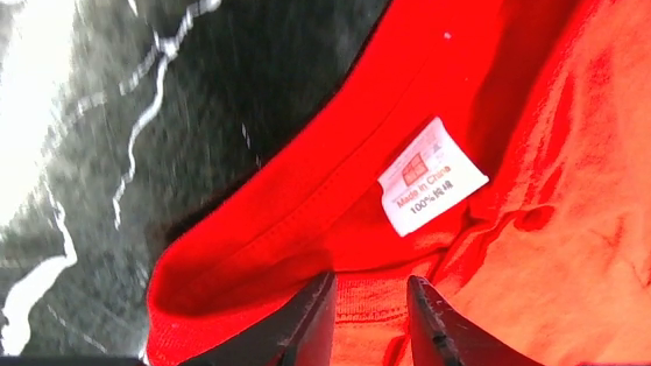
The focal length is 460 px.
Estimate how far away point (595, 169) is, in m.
0.15
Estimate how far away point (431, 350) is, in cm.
8.8
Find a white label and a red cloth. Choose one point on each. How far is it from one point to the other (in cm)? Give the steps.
White label: at (433, 176), depth ≈ 12.5 cm
Red cloth: at (580, 65), depth ≈ 13.1 cm
Offset in the image plane ≈ 5.5 cm
Depth offset = 13.1 - 12.5 = 0.6 cm
Straight-line distance = sqrt(offset in the image plane^2 + depth offset^2) = sqrt(5.5^2 + 0.6^2) = 5.5 cm
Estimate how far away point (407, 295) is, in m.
0.15
